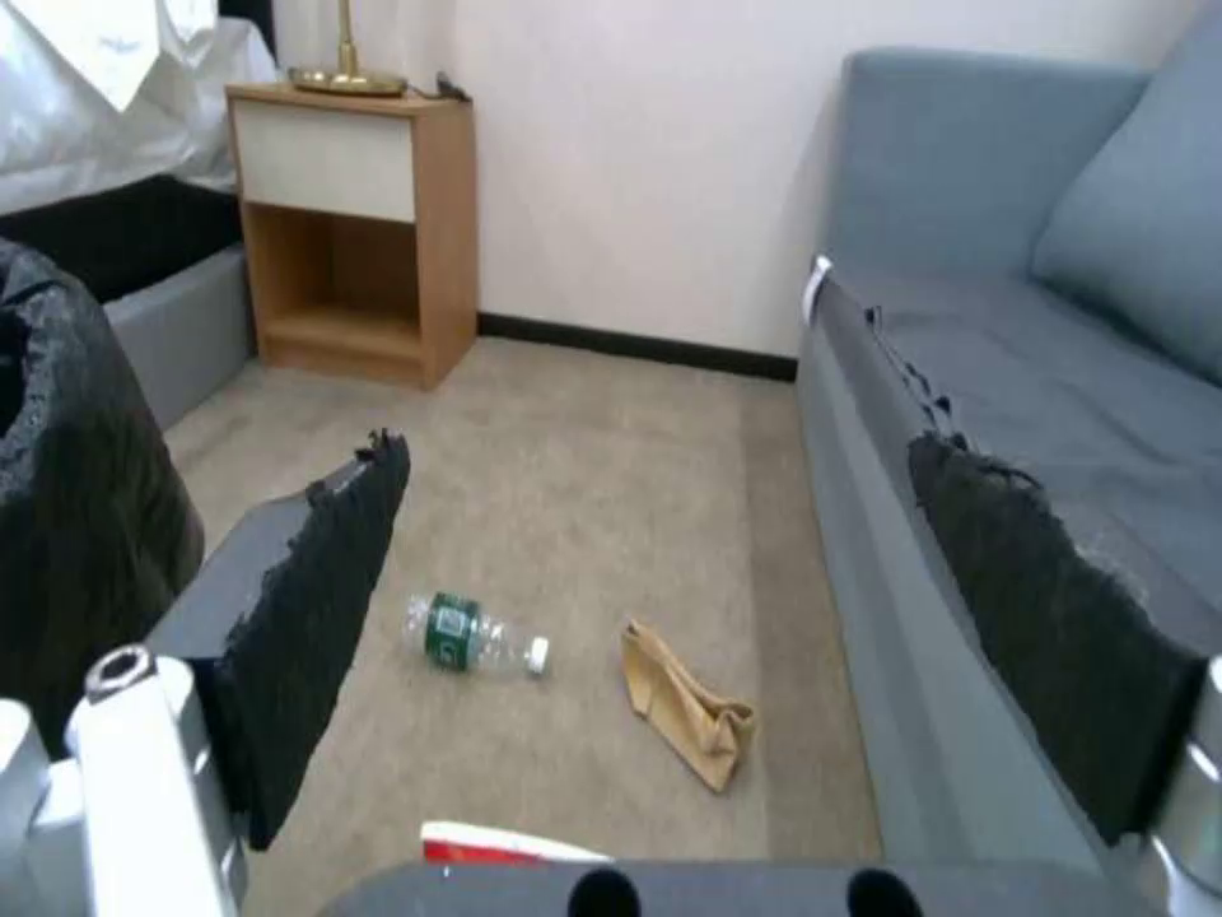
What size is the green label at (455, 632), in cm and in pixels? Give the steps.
True size ≈ 5.5 cm
Opposite edges: (426, 627), (473, 636)
Apparent size = √((473 - 426)² + (636 - 627)²) = 48 px
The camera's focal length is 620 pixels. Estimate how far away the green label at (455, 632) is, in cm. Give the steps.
Depth = focal length · true size / apparent size = 620 · 5.5 / 48 = 71.0 cm
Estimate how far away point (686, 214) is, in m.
1.470
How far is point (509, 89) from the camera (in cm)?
144.8
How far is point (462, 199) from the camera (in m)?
1.443
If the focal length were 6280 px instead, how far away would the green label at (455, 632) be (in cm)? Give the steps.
Depth = focal length · true size / apparent size = 6280 · 5.5 / 48 = 719.6 cm
